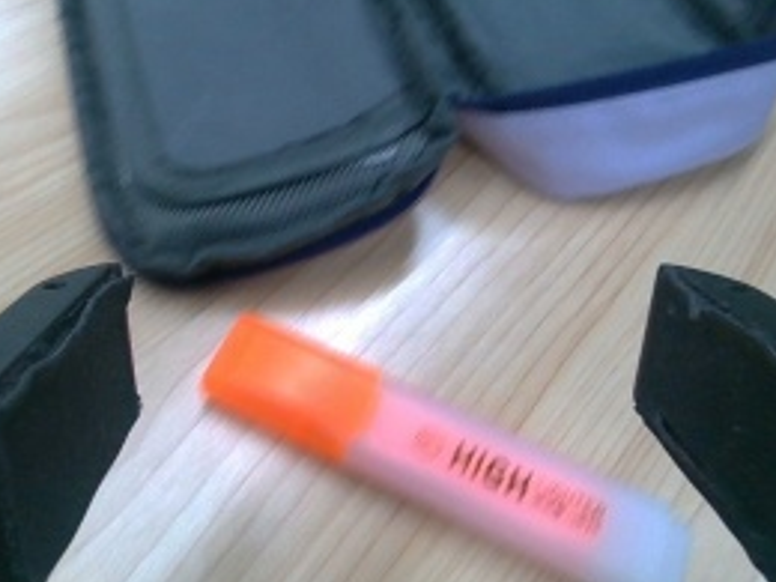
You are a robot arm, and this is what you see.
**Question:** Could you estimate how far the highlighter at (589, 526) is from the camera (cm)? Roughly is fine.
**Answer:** About 15 cm.

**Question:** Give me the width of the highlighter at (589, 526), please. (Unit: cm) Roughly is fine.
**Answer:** It measures about 2 cm.

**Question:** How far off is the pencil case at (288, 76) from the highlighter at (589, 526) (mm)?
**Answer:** 143 mm or so.

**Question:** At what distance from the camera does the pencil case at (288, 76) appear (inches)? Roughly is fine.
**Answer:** The pencil case at (288, 76) sits about 7 in away.

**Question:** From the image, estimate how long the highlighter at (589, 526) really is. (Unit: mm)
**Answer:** 118 mm.

